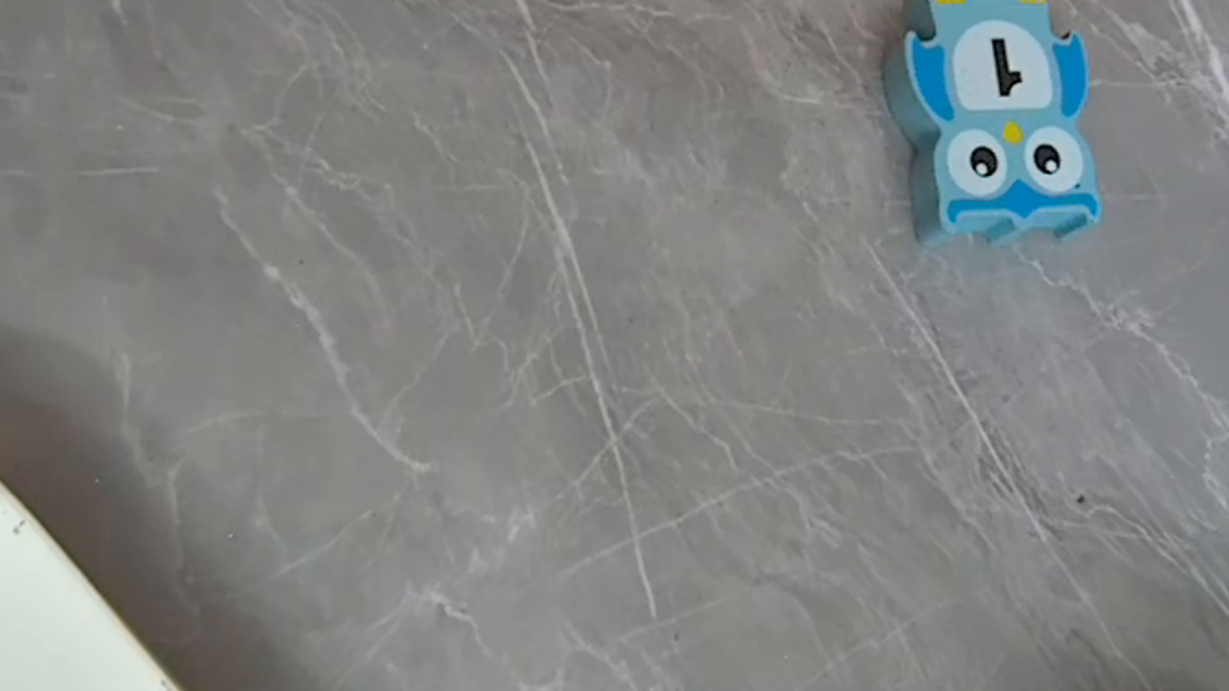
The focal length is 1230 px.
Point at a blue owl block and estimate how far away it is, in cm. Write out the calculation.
Pixel: (980, 65)
Endpoints: (894, 116), (1087, 96)
Size in pixels = sqrt((1087 - 894)**2 + (116 - 96)**2) = 194 px
True size ~ 5.5 cm
Depth = focal length * true size / size in pixels = 1230 * 5.5 / 194 = 34.9 cm
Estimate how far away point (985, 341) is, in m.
0.342
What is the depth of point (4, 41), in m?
0.307
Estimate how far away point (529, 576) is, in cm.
30.2
